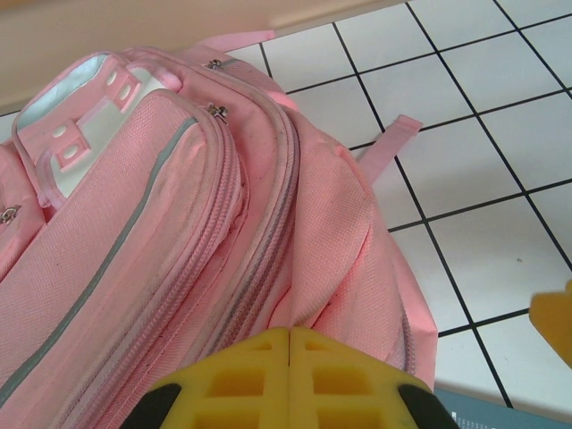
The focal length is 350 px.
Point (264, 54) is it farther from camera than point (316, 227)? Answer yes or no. Yes
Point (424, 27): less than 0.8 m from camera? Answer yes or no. Yes
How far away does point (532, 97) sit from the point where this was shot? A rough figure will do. The z-distance from the camera to point (532, 97) is 0.38 m.
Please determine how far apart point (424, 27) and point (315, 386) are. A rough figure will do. A straight line from point (424, 27) to point (315, 386) would be 0.49 m long.
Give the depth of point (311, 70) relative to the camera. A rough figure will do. The camera's distance to point (311, 70) comes out to 0.43 m.
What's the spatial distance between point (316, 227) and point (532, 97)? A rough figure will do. The distance of point (316, 227) from point (532, 97) is about 0.39 m.
